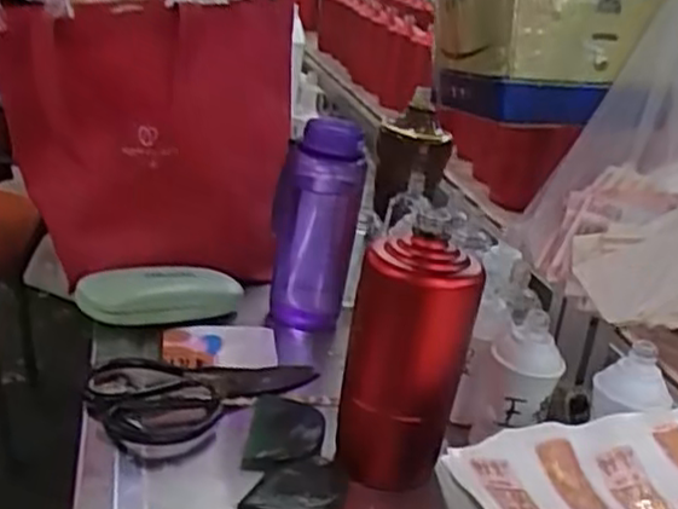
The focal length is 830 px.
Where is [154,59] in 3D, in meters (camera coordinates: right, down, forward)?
(-0.167, -0.176, 0.747)

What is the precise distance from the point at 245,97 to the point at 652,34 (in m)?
0.397

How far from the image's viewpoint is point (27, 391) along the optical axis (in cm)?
166.9

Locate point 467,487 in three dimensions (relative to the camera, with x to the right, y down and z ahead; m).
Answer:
(0.076, 0.138, 0.494)

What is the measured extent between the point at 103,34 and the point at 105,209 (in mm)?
159

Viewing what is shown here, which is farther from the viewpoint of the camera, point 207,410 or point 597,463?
point 207,410

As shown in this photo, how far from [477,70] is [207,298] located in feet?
1.142

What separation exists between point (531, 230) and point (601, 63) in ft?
0.403

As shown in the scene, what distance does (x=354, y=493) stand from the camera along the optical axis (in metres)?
0.581

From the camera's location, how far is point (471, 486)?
49.1 centimetres

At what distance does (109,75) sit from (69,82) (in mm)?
35

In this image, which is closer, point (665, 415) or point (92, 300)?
point (665, 415)

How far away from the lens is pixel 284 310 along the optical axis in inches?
31.65

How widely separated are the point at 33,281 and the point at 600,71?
1834 mm

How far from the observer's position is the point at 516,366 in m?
0.621

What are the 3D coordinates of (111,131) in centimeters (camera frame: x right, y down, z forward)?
(-20.6, -11.2, 75.3)

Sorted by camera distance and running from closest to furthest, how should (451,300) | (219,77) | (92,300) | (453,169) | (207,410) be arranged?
(451,300) → (207,410) → (92,300) → (219,77) → (453,169)

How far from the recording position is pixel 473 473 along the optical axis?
20.17 inches

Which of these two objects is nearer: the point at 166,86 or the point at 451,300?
the point at 451,300

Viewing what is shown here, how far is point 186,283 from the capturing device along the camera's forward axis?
76.5 centimetres

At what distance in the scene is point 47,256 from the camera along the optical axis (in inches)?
83.11

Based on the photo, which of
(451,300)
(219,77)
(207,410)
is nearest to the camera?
(451,300)

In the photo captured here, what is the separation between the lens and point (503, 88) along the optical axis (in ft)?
1.781
